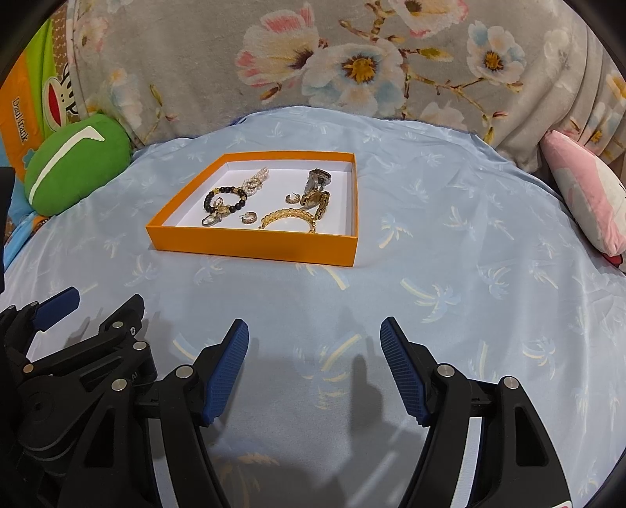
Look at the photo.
Pixel (x=362, y=426) appears at a camera distance of 11 centimeters.
Pixel (x=323, y=428) sits 11 centimeters from the camera.
Relative to the camera, pixel (x=445, y=348) sits at a depth of 14 centimeters.
From the viewpoint of this photo, pixel (x=468, y=112) is 39 centimeters away.
Looking through the camera, pixel (x=404, y=329) is about 16 centimeters away.
